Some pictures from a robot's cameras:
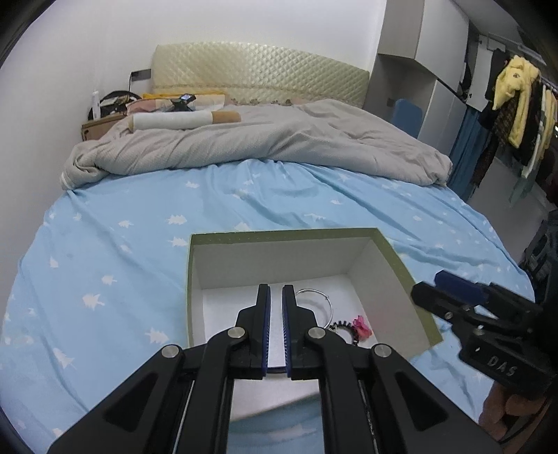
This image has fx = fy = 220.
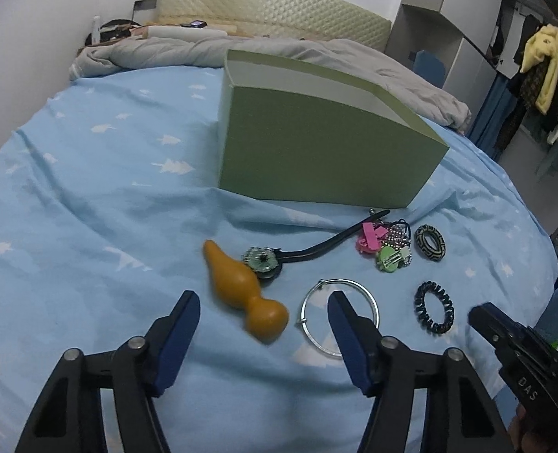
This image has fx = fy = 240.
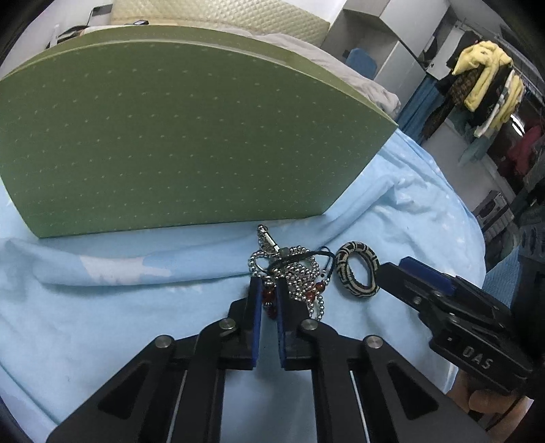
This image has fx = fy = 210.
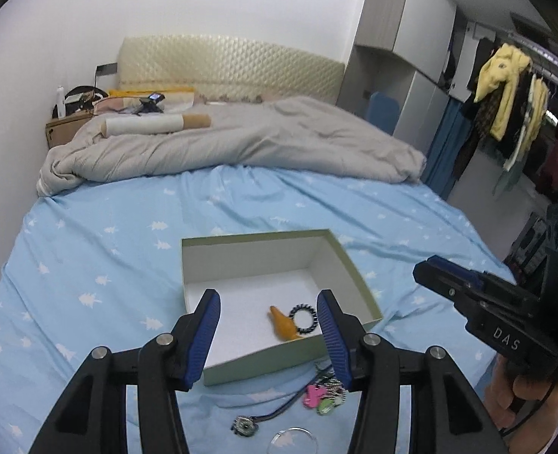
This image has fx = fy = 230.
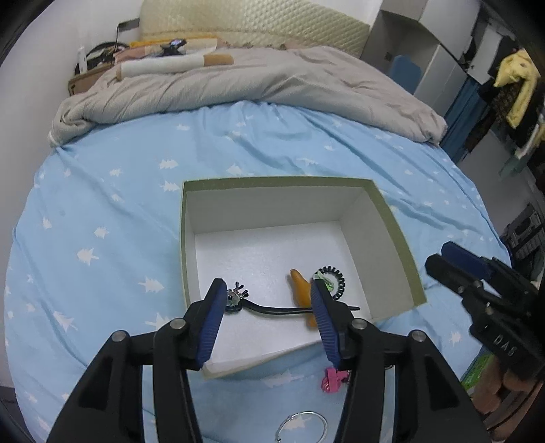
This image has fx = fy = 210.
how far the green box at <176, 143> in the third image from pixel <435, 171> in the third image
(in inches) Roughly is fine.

39 inches

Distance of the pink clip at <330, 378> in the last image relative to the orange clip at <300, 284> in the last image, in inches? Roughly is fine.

5 inches

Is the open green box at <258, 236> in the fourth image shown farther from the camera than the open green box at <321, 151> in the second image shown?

yes

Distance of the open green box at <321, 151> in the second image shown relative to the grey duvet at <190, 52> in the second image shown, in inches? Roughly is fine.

23 inches

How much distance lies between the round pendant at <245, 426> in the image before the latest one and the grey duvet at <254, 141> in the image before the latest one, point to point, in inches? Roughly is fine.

29 inches

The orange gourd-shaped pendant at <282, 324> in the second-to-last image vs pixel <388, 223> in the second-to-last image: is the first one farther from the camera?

no

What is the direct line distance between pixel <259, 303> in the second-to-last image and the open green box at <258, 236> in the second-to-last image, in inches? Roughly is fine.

5 inches

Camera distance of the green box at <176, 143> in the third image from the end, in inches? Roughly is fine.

3 inches

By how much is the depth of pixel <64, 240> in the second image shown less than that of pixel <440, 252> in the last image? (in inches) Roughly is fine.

9 inches

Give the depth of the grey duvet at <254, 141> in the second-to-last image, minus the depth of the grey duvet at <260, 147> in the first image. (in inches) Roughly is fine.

5 inches

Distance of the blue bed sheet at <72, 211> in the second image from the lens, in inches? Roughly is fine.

6 inches

